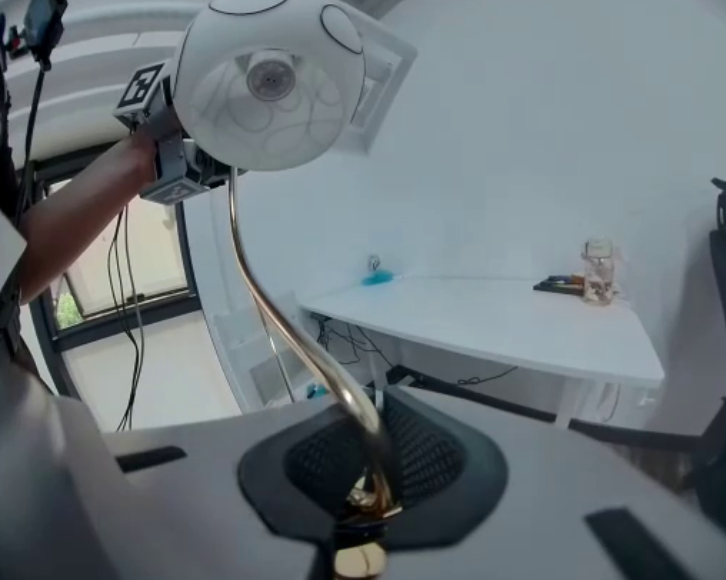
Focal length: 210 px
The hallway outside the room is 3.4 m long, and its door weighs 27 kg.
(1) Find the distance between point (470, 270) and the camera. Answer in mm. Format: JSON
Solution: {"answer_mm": 943}
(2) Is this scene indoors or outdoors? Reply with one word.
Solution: Indoors
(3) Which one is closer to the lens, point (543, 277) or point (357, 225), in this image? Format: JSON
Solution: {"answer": "point (543, 277)"}
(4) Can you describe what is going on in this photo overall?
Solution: A wide-angle view shows a room with white walls, where a curved metallic rod rises from a black mesh-patterned piece in the foreground. Near the top, a bare arm reaches toward a rounded white object and a device carrying black-and-white square markers. A white table with a jar and a few small items stands against the wall, and there is a dark-framed window on the left.
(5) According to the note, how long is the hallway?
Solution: 3.4 m
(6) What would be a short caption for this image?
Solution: Arm and curved metal rod in a white room
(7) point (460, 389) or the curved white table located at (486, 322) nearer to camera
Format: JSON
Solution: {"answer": "curved white table located at (486, 322)"}
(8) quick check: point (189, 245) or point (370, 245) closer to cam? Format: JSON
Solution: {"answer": "point (189, 245)"}
